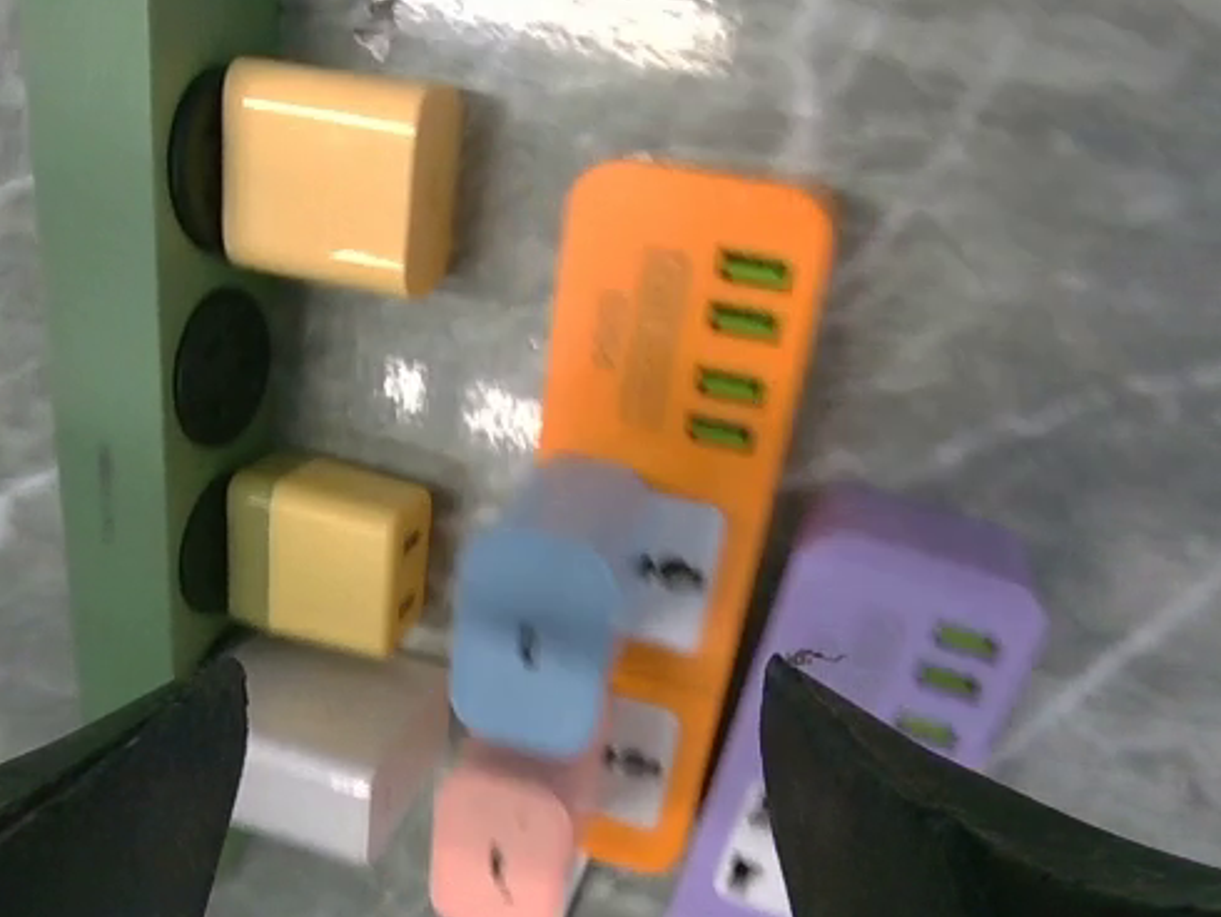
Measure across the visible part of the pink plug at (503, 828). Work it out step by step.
Real size ≈ 2.9 cm
Edges: (435, 815), (579, 844)
Size in the image = √((579 − 435)² + (844 − 815)²) = 147 px
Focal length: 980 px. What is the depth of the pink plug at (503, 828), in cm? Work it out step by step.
Distance = focal length × real size ÷ size in the image = 980 × 2.9 ÷ 147 = 19.3 cm
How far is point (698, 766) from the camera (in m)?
0.220
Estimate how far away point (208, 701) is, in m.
0.132
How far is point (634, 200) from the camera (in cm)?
17.7
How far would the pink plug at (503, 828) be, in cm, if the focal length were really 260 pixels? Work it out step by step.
Distance = focal length × real size ÷ size in the image = 260 × 2.9 ÷ 147 = 5.1 cm
